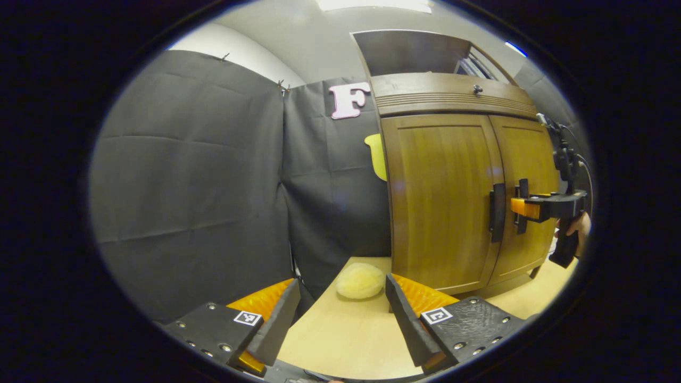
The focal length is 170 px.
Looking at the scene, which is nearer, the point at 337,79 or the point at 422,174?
the point at 422,174

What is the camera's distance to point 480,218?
0.30 metres

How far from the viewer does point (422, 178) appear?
0.35 m

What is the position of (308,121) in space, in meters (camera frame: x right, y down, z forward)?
(-0.221, -0.589, 1.098)

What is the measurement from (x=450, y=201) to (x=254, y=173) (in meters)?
1.03

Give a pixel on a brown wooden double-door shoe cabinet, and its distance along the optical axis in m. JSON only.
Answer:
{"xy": [457, 196], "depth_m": 0.322}

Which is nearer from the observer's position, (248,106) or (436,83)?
(436,83)

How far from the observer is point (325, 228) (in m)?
1.02

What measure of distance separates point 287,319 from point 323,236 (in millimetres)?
951

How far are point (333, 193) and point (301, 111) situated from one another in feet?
2.45

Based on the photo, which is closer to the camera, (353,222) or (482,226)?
(482,226)

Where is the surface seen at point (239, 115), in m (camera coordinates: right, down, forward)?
(-0.670, -0.594, 0.874)

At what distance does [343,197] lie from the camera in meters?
0.99

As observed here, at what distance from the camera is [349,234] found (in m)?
0.99

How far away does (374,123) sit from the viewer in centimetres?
96.8

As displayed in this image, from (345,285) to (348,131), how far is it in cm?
95.6

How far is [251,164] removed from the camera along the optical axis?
960mm

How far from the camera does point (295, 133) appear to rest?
1.10 m

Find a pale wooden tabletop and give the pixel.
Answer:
(345,335)
